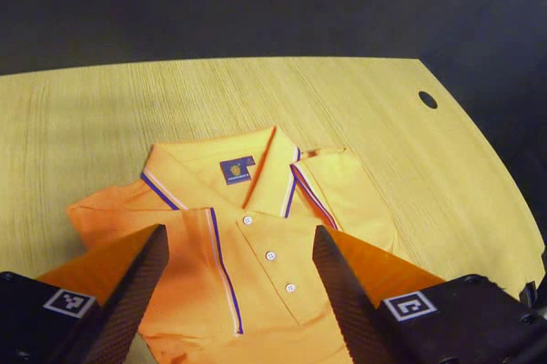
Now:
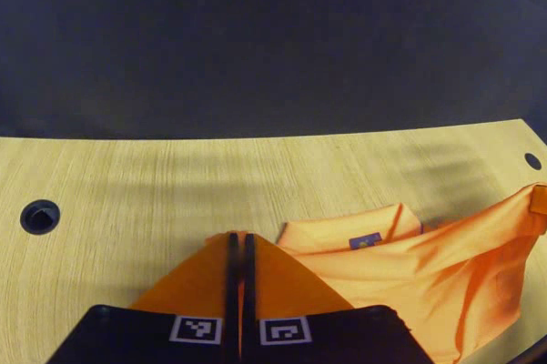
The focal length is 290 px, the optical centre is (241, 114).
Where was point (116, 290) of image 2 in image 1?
out of view
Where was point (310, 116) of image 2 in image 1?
[182, 39]
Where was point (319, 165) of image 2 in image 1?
[190, 89]
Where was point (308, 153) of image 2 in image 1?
[181, 78]
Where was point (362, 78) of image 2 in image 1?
[234, 1]
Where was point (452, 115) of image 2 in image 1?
[340, 46]
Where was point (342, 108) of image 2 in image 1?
[215, 32]
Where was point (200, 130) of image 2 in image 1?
[72, 59]
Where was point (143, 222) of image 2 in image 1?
[19, 155]
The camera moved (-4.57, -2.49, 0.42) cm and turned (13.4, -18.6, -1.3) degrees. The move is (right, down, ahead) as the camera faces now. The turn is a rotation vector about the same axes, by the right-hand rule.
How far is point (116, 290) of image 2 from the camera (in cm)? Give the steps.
Same point in image 1: out of view, so can't triangulate
Estimated depth ≈ 21.3 cm
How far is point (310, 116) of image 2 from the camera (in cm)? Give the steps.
Same point in image 1: (182, 39)
Lens distortion: too large to triangulate
Estimated depth ≈ 38.0 cm
